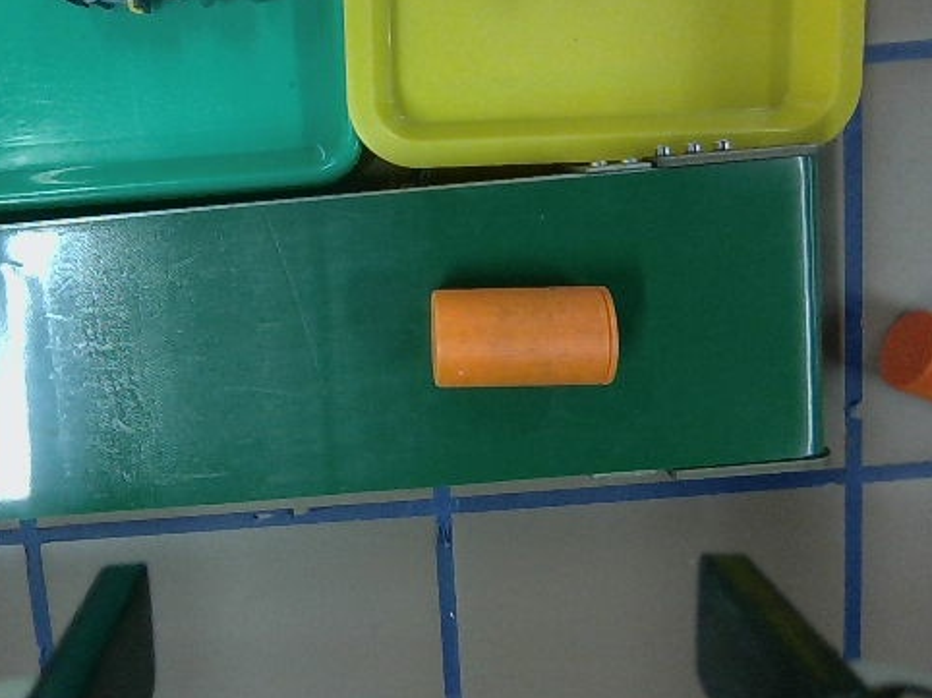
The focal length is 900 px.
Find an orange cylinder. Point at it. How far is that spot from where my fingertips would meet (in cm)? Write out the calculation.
Where the fingertips would meet: at (418, 579), depth: about 16.0 cm
Orange cylinder: at (495, 337), depth: about 41.0 cm
Forward = object depth - fingertip depth = 41.0 - 16.0 = 25.0 cm
Right of the fingertips: about 5.4 cm
Down from the fingertips: about -2.0 cm
Distance = sqrt(forward^2 + right^2 + down^2) = sqrt(25.0^2 + 5.4^2 + (-2.0)^2) = 25.7 cm
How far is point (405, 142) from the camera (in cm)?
46.7
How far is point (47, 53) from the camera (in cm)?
49.4
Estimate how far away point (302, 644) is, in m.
0.54
